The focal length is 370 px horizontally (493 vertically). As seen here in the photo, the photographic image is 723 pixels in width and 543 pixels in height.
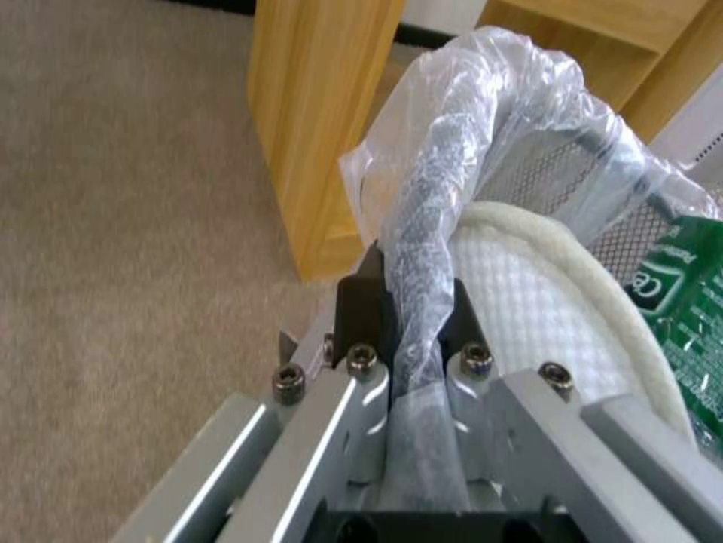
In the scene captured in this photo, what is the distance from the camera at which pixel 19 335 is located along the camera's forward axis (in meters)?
0.39

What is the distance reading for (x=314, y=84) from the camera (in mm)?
474

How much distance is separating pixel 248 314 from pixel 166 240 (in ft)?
0.46

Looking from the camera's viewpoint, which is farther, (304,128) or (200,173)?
(200,173)

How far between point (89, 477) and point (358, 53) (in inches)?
16.58

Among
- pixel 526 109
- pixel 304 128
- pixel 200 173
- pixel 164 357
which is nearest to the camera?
pixel 526 109

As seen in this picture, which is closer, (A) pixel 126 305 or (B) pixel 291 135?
(A) pixel 126 305

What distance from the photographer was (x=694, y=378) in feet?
0.46

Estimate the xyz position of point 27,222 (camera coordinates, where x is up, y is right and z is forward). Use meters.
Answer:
(0.049, -0.409, 0.446)

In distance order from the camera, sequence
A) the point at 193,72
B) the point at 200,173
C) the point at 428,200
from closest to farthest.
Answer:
1. the point at 428,200
2. the point at 200,173
3. the point at 193,72

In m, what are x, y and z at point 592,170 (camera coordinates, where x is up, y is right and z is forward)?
(0.038, 0.113, 0.178)

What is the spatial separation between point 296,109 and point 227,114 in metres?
0.21

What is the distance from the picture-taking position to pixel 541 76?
14.3 centimetres

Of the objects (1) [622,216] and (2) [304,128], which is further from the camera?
(2) [304,128]

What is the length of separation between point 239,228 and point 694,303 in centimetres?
53.1

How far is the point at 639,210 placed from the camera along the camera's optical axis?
17.9 centimetres

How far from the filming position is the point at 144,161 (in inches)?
21.77

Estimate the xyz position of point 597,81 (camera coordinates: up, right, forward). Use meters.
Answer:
(0.264, 0.431, 0.661)

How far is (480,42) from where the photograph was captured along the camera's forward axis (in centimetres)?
13.0

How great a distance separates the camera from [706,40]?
60.5 centimetres

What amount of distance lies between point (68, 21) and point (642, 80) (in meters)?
0.99

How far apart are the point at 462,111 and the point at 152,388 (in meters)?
0.43

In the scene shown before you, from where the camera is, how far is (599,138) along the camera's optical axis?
17.0 centimetres
